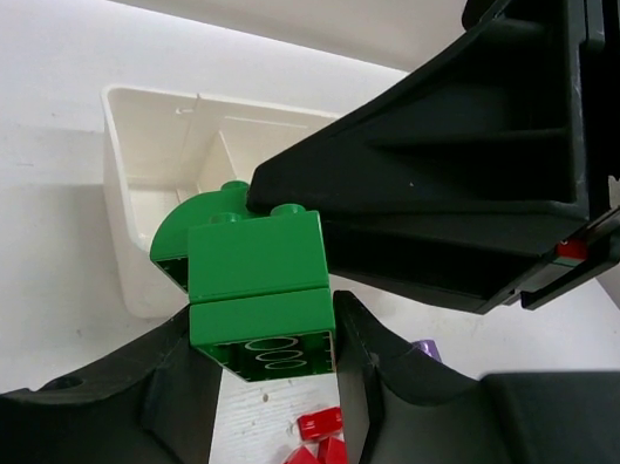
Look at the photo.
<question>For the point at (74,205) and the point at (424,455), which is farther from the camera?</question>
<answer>The point at (74,205) sits farther back.</answer>
